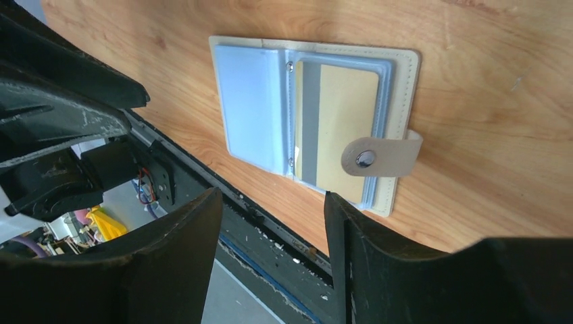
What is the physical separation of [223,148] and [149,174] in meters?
0.19

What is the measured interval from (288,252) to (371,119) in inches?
6.98

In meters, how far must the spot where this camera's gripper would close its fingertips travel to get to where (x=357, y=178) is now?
0.06

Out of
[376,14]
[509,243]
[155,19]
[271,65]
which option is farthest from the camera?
[155,19]

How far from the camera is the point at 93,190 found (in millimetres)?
372

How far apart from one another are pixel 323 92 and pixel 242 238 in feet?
0.73

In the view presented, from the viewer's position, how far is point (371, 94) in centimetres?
15.6

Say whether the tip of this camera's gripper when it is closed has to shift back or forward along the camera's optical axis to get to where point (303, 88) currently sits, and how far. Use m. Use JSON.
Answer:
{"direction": "forward", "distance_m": 0.033}

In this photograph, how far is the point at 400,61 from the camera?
0.14 meters

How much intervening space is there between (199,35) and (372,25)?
15.1cm

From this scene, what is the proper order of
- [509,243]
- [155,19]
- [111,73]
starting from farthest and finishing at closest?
[155,19], [111,73], [509,243]

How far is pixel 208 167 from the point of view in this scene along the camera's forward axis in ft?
1.08

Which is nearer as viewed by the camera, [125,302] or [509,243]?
[509,243]

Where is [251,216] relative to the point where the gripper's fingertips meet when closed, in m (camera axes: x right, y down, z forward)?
(-0.030, 0.043, 0.168)

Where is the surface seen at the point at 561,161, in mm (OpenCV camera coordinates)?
(118, 1, 122)

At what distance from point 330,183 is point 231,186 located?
0.14m

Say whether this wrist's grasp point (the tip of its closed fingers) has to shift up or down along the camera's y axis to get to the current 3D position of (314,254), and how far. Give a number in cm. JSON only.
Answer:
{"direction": "down", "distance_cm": 7.2}

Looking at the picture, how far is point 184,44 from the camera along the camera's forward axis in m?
0.26

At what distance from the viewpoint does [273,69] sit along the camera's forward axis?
7.63 inches

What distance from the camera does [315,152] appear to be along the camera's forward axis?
197 mm

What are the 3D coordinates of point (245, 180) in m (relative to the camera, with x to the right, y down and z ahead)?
(-0.037, 0.020, 0.284)

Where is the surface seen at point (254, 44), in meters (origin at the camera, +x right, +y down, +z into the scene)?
(-0.020, -0.080, 0.201)

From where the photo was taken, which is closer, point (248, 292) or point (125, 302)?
point (125, 302)

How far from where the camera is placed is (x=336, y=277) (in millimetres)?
111

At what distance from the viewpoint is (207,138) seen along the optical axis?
29.7cm

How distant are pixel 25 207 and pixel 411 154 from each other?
0.39 meters

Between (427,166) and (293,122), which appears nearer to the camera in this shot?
(427,166)
